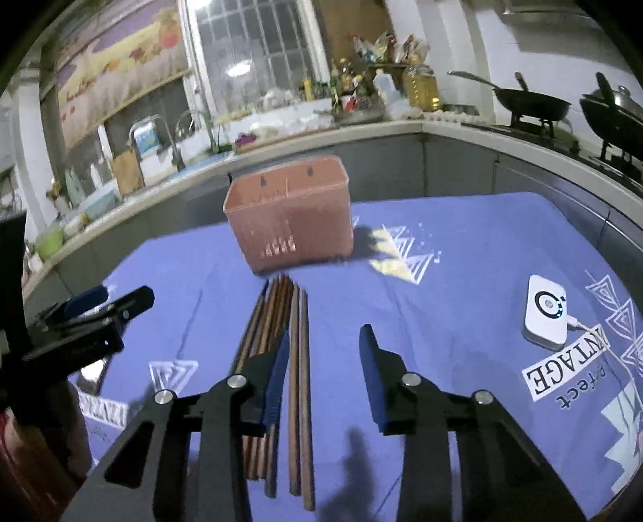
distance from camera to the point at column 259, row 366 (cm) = 9
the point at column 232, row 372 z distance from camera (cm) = 22
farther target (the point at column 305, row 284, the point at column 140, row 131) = point at column 140, row 131
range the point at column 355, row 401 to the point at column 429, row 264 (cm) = 20
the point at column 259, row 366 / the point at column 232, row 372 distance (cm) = 16
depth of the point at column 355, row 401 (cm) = 18
